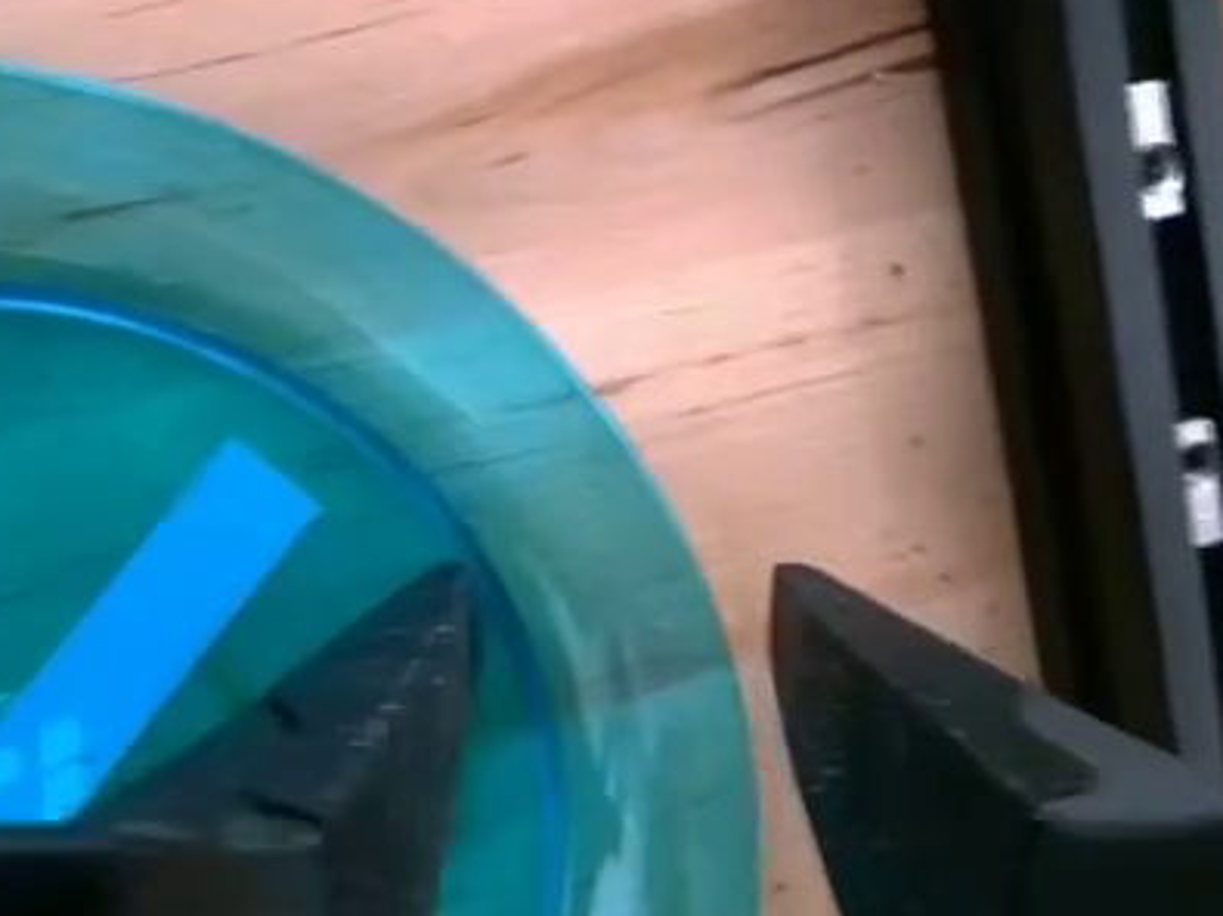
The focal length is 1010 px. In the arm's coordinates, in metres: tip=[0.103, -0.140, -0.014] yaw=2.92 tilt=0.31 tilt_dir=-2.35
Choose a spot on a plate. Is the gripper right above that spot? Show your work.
Plate: at (75, 533)
Spot straight below the gripper: (608, 599)
Gap right in the picture ≈ -0.057 m
Gap up in the picture ≈ 0.010 m
Picture right, in the arm's axes = (cos(yaw), sin(yaw)) = (cos(2.92), sin(2.92)) = (-0.976, 0.220)
Picture up, in the arm's axes = (-sin(yaw), cos(yaw)) = (-0.220, -0.976)
Move = gap right × picture right + gap up × picture up = -0.057 × (-0.976, 0.220) + 0.010 × (-0.220, -0.976) = (0.053, -0.022) m
Target = tip + move = (0.103, -0.140) + (0.053, -0.022) = (0.156, -0.162) m
Distance to move = √(0.053² + (-0.022)²) = 0.057 m
Lined up (within 0.02 m)? 0.057 ≥ 0.02, so no
